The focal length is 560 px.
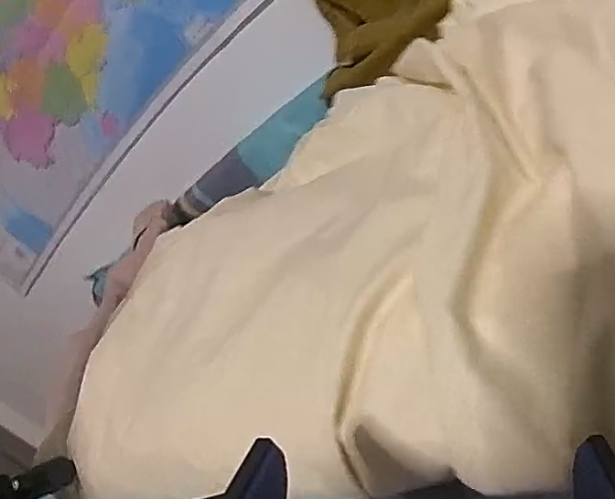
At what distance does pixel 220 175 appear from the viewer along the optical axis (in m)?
0.684

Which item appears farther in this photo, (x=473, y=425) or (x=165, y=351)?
(x=165, y=351)

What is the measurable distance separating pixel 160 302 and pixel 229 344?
8.9 centimetres

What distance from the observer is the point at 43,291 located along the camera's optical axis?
99.5cm

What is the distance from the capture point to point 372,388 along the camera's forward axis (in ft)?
0.520

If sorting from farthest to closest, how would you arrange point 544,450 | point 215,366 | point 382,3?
point 382,3 → point 215,366 → point 544,450

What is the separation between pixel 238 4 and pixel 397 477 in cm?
53.6

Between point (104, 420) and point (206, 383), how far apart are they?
0.337 feet

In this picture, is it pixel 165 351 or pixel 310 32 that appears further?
pixel 310 32

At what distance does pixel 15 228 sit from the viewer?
888 mm

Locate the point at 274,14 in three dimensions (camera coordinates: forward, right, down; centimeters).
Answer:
(56.4, -4.5, -25.0)

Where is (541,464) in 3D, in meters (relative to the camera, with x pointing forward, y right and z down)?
(0.120, 0.055, 0.052)

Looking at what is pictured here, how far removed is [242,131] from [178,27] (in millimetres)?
150

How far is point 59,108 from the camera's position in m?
0.700

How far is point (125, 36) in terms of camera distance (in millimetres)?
612

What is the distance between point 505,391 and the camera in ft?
0.410

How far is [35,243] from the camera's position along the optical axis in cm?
90.3

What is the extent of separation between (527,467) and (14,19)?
0.749m

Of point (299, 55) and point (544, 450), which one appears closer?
point (544, 450)

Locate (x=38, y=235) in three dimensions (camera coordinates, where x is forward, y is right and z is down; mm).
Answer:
(886, -465, -34)

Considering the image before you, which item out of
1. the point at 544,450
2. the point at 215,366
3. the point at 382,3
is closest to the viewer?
the point at 544,450

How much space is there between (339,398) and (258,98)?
0.523 m

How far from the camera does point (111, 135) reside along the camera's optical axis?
28.24 inches
